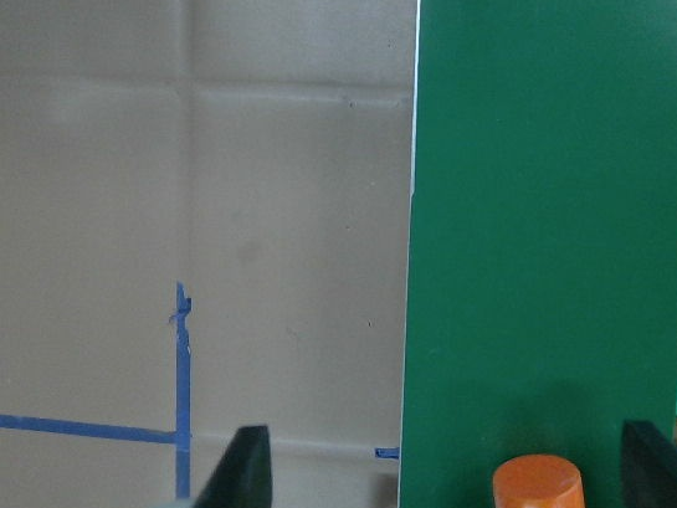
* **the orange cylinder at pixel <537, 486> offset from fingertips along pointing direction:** 12.3 centimeters
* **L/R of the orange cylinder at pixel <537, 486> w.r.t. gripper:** right
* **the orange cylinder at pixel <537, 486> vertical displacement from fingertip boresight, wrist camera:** down 8.3 centimeters
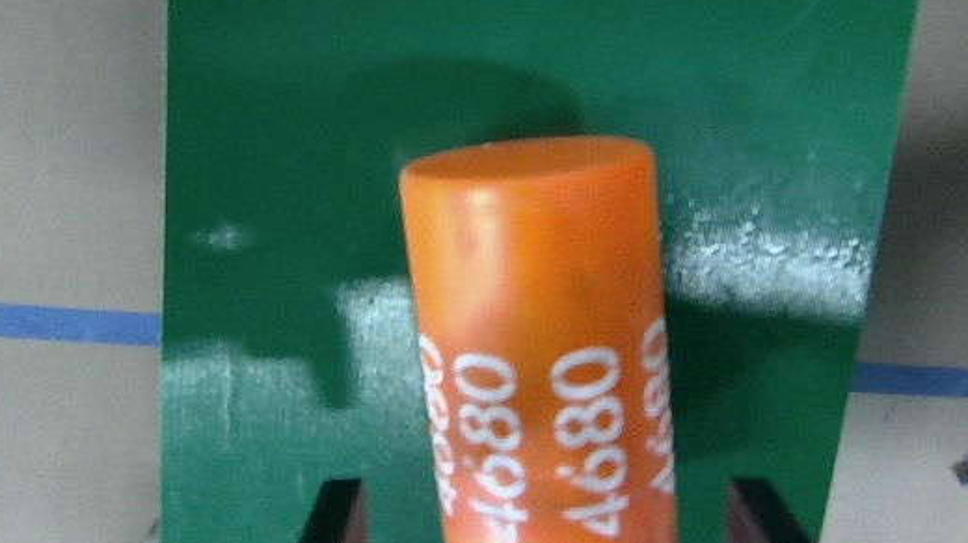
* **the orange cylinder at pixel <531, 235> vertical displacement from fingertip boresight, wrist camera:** up 5.4 centimeters
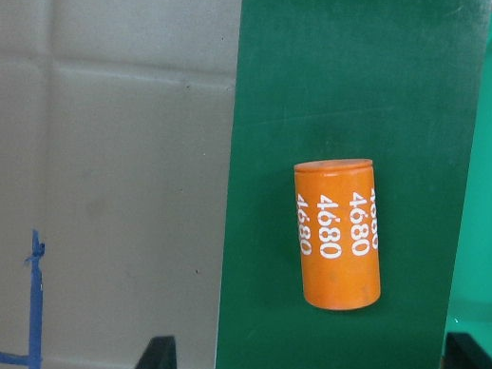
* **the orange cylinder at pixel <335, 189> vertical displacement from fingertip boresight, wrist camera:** up 4.9 centimeters
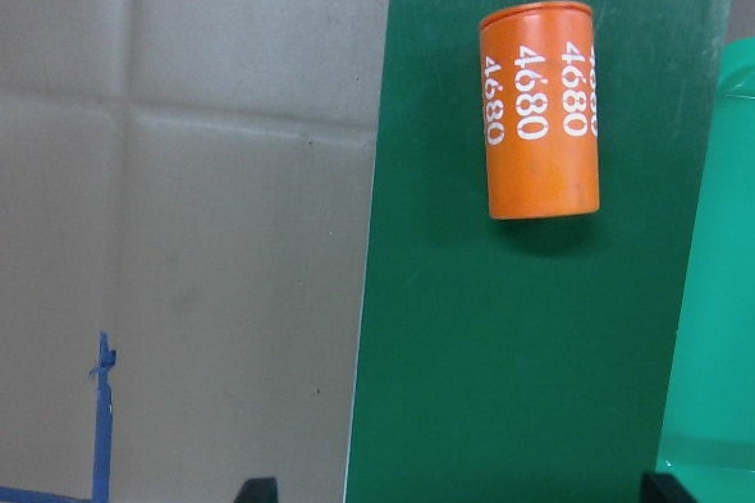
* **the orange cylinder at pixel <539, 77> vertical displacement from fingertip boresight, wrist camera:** up 12.8 centimeters
